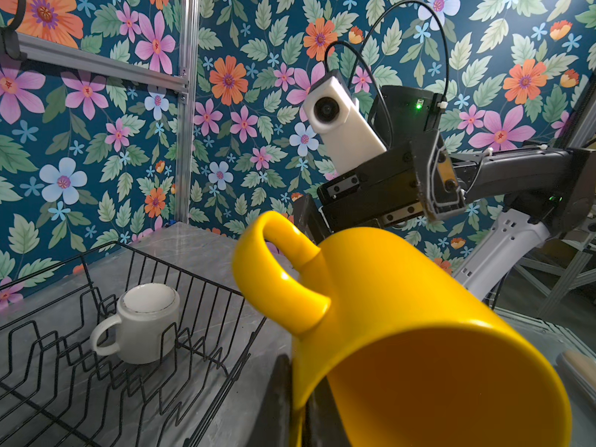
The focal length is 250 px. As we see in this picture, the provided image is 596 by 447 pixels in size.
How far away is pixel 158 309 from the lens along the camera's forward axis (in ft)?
1.206

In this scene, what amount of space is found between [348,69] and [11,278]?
82.9cm

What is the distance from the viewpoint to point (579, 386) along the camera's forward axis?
521 mm

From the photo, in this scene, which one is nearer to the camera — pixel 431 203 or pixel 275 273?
pixel 275 273

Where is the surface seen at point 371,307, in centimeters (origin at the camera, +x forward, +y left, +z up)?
(7.1, -2.1, -2.2)

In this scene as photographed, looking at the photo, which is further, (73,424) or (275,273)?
(73,424)

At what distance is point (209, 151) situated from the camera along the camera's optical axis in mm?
809

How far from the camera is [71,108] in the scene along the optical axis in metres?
0.483

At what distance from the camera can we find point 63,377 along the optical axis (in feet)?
1.182

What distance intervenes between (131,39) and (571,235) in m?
0.906

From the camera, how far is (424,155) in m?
0.176

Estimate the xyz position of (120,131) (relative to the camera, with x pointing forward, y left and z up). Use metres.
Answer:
(0.592, 0.416, 0.202)

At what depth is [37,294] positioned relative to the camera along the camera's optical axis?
48.4 centimetres

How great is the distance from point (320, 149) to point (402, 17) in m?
0.348

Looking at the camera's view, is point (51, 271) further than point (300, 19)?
No

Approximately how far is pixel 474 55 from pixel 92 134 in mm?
879

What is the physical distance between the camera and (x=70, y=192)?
0.520m

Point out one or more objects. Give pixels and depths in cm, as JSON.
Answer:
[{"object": "white mug", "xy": [146, 322], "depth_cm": 34.7}]
